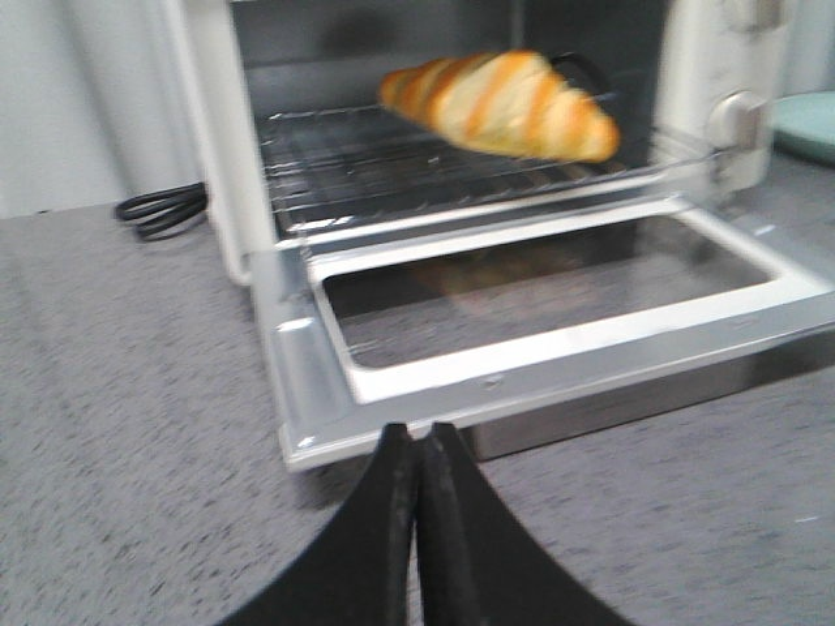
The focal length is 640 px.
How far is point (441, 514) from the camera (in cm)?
8.2
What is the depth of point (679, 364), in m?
0.263
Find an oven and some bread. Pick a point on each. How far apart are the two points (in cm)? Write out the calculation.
Oven: at (529, 303), depth ≈ 37.5 cm
Bread: at (505, 103), depth ≈ 34.9 cm
Gap in the image plane ≈ 11.0 cm
Depth gap = 37.5 − 34.9 = 2.6 cm
Straight-line distance = √(gap in the image plane² + depth gap²) = √(11.0² + 2.6²) = 11.3 cm
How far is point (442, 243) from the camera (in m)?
0.369
